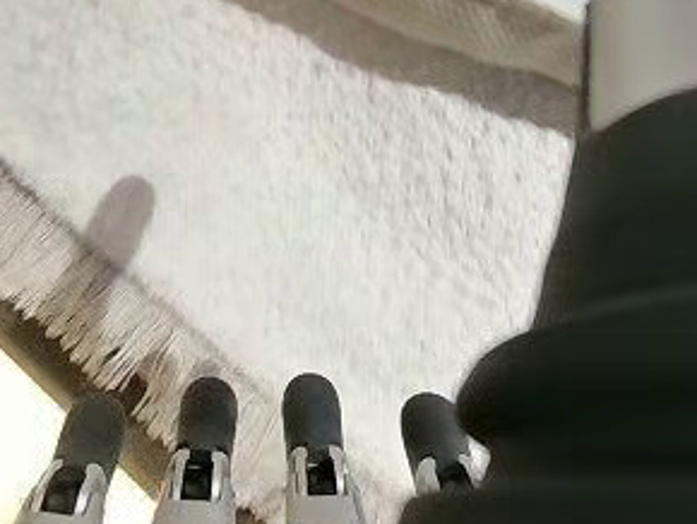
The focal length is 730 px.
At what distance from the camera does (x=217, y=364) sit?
228 mm

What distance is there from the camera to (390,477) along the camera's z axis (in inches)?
9.12

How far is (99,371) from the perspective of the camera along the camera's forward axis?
22.9 cm

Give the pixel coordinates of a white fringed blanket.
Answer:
[219, 140]

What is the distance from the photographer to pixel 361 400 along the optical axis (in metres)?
0.233

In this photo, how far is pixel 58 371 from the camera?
0.230 m
